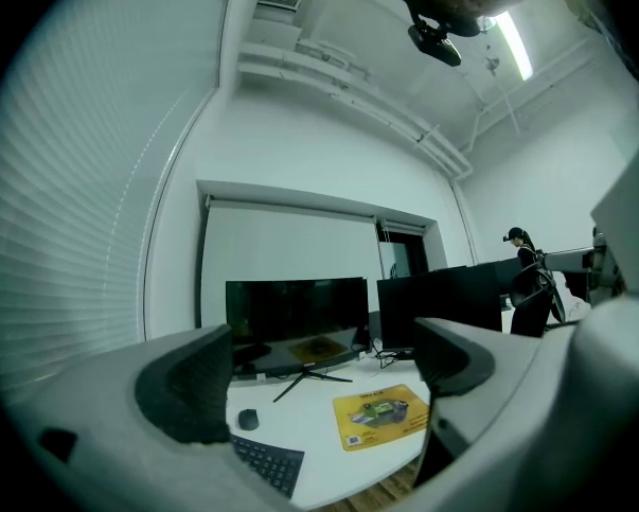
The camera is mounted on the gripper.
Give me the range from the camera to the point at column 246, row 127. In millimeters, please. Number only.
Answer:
892
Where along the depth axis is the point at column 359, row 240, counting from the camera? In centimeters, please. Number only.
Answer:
121.5
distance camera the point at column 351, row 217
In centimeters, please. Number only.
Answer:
122.8
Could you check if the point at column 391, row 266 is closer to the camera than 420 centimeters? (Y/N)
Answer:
Y
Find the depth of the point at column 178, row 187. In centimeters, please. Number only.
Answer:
52.6
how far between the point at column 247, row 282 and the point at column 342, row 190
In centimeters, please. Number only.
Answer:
87.1
